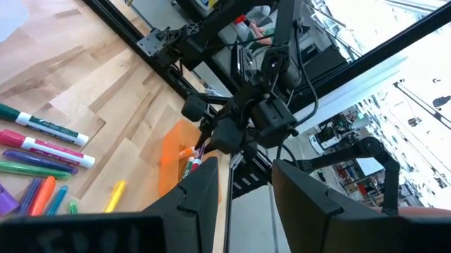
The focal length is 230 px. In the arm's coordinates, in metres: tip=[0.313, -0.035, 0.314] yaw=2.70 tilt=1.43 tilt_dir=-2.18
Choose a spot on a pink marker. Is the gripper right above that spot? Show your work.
Pink marker: pixel (13, 139)
Where the gripper would land: below the picture
Error right in the picture ≈ -0.112 m
Error up in the picture ≈ 0.156 m
Picture right, in the arm's axes = (cos(yaw), sin(yaw)) = (cos(2.70), sin(2.70)) = (-0.904, 0.427)
Picture up, in the arm's axes = (-sin(yaw), cos(yaw)) = (-0.427, -0.904)
Move = error right × picture right + error up × picture up = -0.112 × (-0.904, 0.427) + 0.156 × (-0.427, -0.904) = (0.035, -0.189) m
New position = tip + move = (0.313, -0.035) + (0.035, -0.189) = (0.348, -0.224) m
Distance to move = √(0.035² + (-0.189)²) = 0.192 m
Lined up (within 0.02 m)? 0.192 ≥ 0.02, so no
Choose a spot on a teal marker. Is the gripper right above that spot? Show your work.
Teal marker: pixel (11, 115)
Where the gripper would land: below the picture
Error right in the picture ≈ -0.137 m
Error up in the picture ≈ 0.186 m
Picture right, in the arm's axes = (cos(yaw), sin(yaw)) = (cos(2.70), sin(2.70)) = (-0.904, 0.427)
Picture up, in the arm's axes = (-sin(yaw), cos(yaw)) = (-0.427, -0.904)
Move = error right × picture right + error up × picture up = -0.137 × (-0.904, 0.427) + 0.186 × (-0.427, -0.904) = (0.044, -0.227) m
New position = tip + move = (0.313, -0.035) + (0.044, -0.227) = (0.357, -0.262) m
Distance to move = √(0.044² + (-0.227)²) = 0.231 m
Lined up (within 0.02 m)? 0.231 ≥ 0.02, so no
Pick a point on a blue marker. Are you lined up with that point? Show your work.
Blue marker: pixel (57, 200)
Where the gripper would land: below the picture
Error right in the picture ≈ -0.023 m
Error up in the picture ≈ 0.119 m
Picture right, in the arm's axes = (cos(yaw), sin(yaw)) = (cos(2.70), sin(2.70)) = (-0.904, 0.427)
Picture up, in the arm's axes = (-sin(yaw), cos(yaw)) = (-0.427, -0.904)
Move = error right × picture right + error up × picture up = -0.023 × (-0.904, 0.427) + 0.119 × (-0.427, -0.904) = (-0.030, -0.117) m
New position = tip + move = (0.313, -0.035) + (-0.030, -0.117) = (0.283, -0.152) m
Distance to move = √((-0.030)² + (-0.117)²) = 0.121 m
Lined up (within 0.02 m)? 0.121 ≥ 0.02, so no
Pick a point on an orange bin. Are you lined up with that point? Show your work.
Orange bin: pixel (173, 169)
Where the gripper would land: below the picture
Error right in the picture ≈ 0.109 m
Error up in the picture ≈ 0.266 m
Picture right, in the arm's axes = (cos(yaw), sin(yaw)) = (cos(2.70), sin(2.70)) = (-0.904, 0.427)
Picture up, in the arm's axes = (-sin(yaw), cos(yaw)) = (-0.427, -0.904)
Move = error right × picture right + error up × picture up = 0.109 × (-0.904, 0.427) + 0.266 × (-0.427, -0.904) = (-0.212, -0.194) m
New position = tip + move = (0.313, -0.035) + (-0.212, -0.194) = (0.101, -0.229) m
Distance to move = √((-0.212)² + (-0.194)²) = 0.287 m
Lined up (within 0.02 m)? 0.287 ≥ 0.02, so no
